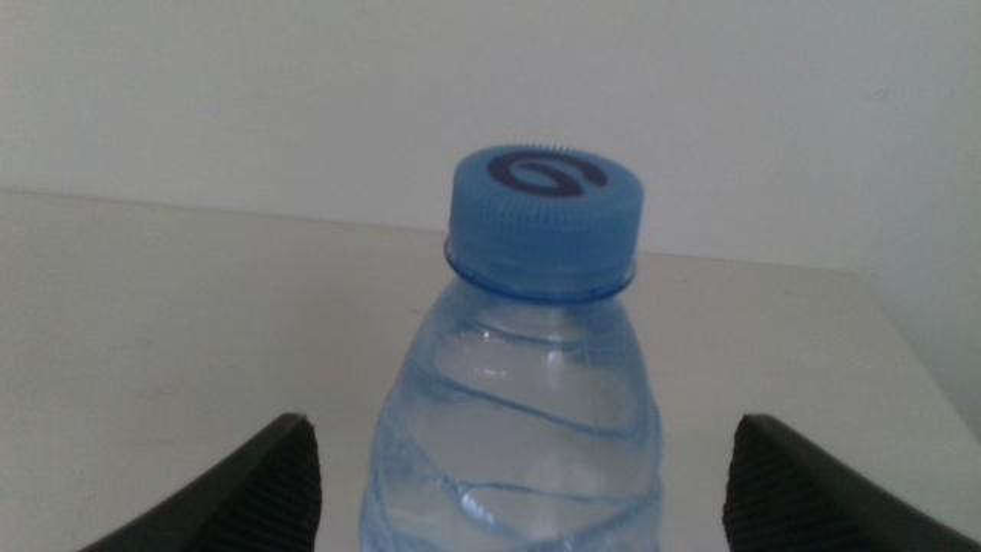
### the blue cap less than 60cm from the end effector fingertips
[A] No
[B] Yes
B

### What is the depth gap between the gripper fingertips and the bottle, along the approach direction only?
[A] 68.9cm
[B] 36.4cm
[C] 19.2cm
C

